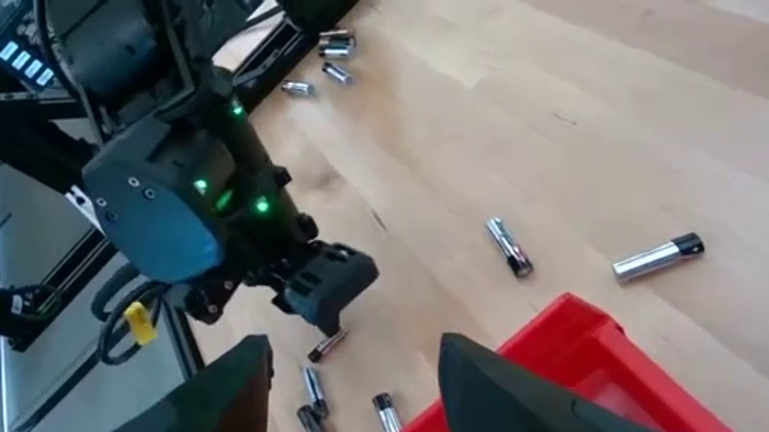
Q: Holding the gripper still, which way must the small silvery cylindrical battery at 685,246 be shifted, left or right as the camera sees it, to end up at the gripper?
A. left
B. right
A: A
Q: If the gripper and the small silvery cylindrical battery at 685,246 were listed in the camera's left-to-right order, would the small silvery cylindrical battery at 685,246 come last?
A. no
B. yes
A: B
